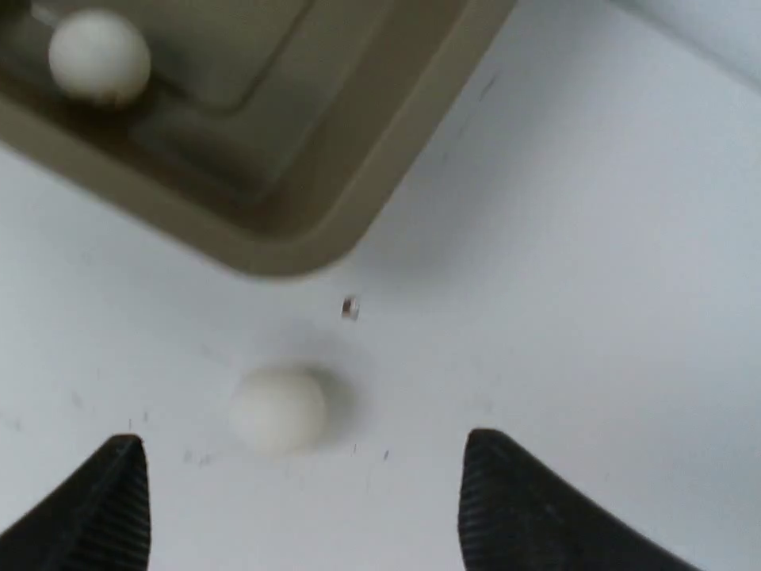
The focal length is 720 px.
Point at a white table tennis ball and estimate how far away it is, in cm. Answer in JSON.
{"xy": [99, 54], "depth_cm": 27.4}
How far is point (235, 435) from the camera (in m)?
0.32
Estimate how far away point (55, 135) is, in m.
0.22
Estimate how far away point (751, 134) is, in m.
0.35
